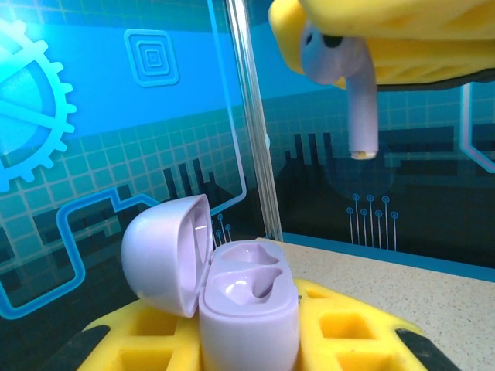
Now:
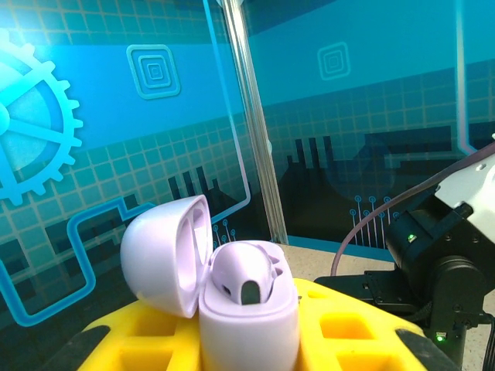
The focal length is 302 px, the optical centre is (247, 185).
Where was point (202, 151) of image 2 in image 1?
[199, 142]
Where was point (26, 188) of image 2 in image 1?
[14, 174]
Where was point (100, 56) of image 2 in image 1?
[96, 38]
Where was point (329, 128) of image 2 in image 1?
[330, 125]
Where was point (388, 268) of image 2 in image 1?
[384, 268]
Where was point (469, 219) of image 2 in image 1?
moved
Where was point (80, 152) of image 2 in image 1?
[72, 139]
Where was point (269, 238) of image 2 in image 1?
[264, 234]
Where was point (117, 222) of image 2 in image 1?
[110, 213]
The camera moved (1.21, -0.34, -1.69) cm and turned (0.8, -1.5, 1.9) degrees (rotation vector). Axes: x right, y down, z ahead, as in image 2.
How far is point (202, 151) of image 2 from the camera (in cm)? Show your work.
Same point in image 1: (199, 142)
Lens distortion: small
With the camera's turn undone = (199, 142) rotated by (-0.8, 1.5, -1.9) degrees = (206, 148)
Shift in x = 206 - 202 = 4 px, too small to triangulate
Estimated depth ≈ 77.2 cm
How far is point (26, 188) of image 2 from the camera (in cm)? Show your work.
Same point in image 1: (14, 174)
Lens distortion: small
With the camera's turn undone = (14, 174) rotated by (-0.8, 1.5, -1.9) degrees = (26, 186)
Shift in y = 186 - 188 = -2 px, too small to triangulate
Estimated depth ≈ 50.0 cm
